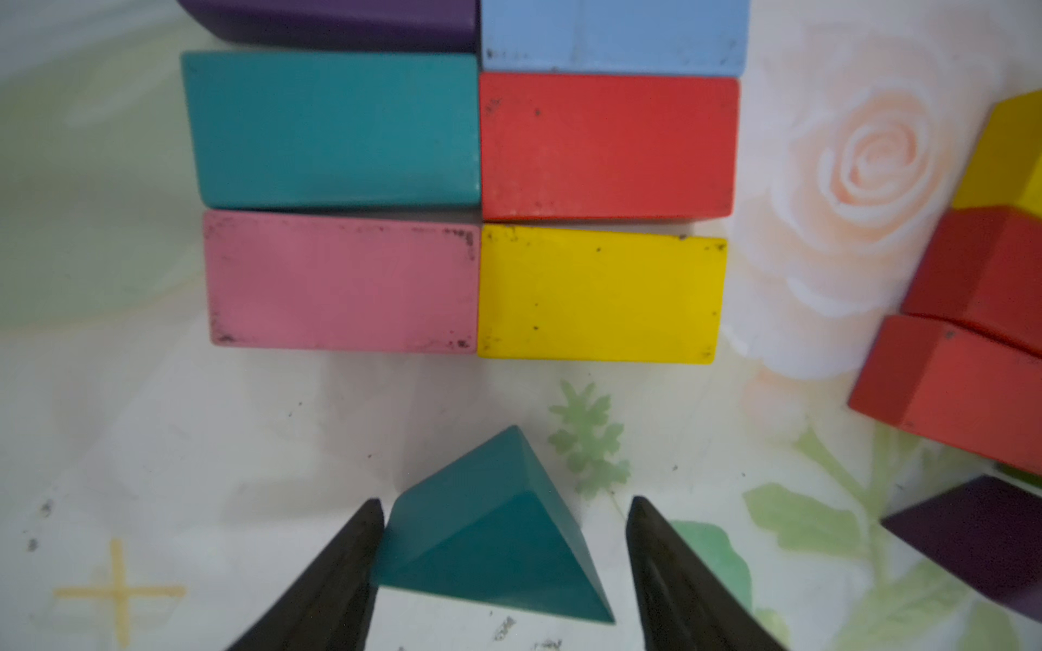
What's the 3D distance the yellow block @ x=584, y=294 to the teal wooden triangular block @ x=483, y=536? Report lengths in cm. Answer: 5.4 cm
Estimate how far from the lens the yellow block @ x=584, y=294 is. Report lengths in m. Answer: 0.088 m
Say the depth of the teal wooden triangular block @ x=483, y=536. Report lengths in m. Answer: 0.075 m
